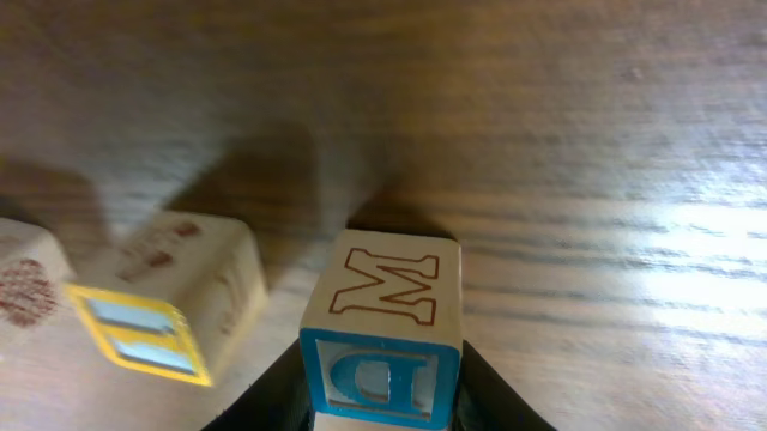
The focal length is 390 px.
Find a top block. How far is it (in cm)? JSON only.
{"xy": [381, 339], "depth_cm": 7.2}
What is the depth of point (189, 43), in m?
0.079
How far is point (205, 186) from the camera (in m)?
0.099
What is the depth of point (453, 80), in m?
0.071
